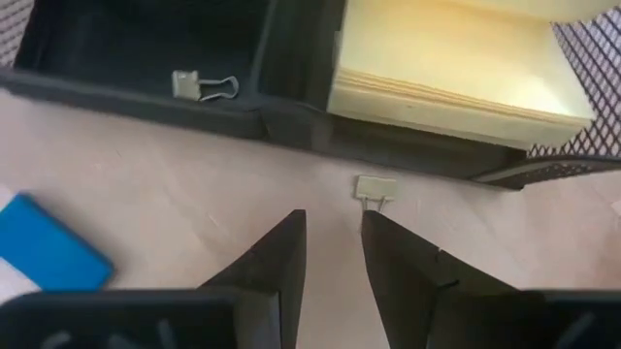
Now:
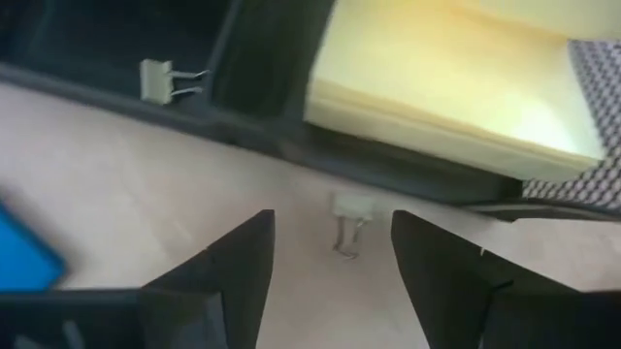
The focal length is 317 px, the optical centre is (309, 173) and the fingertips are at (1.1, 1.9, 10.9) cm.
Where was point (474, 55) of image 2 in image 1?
[472, 41]
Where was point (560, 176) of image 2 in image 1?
[559, 139]
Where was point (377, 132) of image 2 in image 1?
[395, 115]
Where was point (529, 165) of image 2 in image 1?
[531, 131]
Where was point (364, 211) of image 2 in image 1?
[385, 192]
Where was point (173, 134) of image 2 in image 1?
[204, 136]
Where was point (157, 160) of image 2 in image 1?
[191, 162]
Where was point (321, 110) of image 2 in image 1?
[343, 98]
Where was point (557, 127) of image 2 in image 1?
[552, 96]
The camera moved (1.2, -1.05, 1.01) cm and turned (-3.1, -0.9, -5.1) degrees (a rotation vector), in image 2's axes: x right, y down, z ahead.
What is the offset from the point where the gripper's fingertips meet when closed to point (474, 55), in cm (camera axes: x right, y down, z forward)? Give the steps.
In image 1: (472, 41)
Lens distortion: small
Corrected for the turn = (472, 41) rotated by (3.1, 0.9, 5.1) degrees = (495, 35)
Shift in x = 495 - 474 = 21 px
Pixels from centre = 495 - 309 = 186 px
Depth = (focal length · move right - pixels from centre · move ahead) / shift = (317 · 1.2 - 186 · 1.01) / 21 = (380.4 - 187.86) / 21 = 192.54 / 21 = 9.2 cm
Right of the camera = (x - centre x) · depth / focal length = (474 - 309) · 9.2 / 317 = 4.8 cm
Down from the camera = (y - centre y) · depth / focal length = (55 - 173) · 9.2 / 317 = -3.4 cm
Offset = (right, down, depth) - fingertips = (4.8, -3.4, 9.2) - (1.1, 1.9, 10.9) = (3.7, -5.3, -1.7) cm
Would closing now pinch that exact spot? no
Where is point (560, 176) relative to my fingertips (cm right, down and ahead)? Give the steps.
In image 1: (559, 139)
Lens distortion: small
Corrected for the turn = (559, 139) rotated by (3.1, 0.9, 5.1) degrees = (571, 144)
Shift in y = 144 - 176 = -32 px
Pixels from centre = 144 - 173 = -29 px
Depth = (focal length · move down - pixels from centre · move ahead) / shift = (317 · (-1.05) - (-29) · 1.01) / (-32) = (-332.85 - (-29.29)) / (-32) = -303.56 / (-32) = 9.5 cm
Right of the camera = (x - centre x) · depth / focal length = (560 - 309) · 9.5 / 317 = 7.5 cm
Down from the camera = (y - centre y) · depth / focal length = (176 - 173) · 9.5 / 317 = 0.1 cm
Offset = (right, down, depth) - fingertips = (7.5, 0.1, 9.5) - (1.1, 1.9, 10.9) = (6.4, -1.8, -1.4) cm
Would closing now pinch that exact spot? no
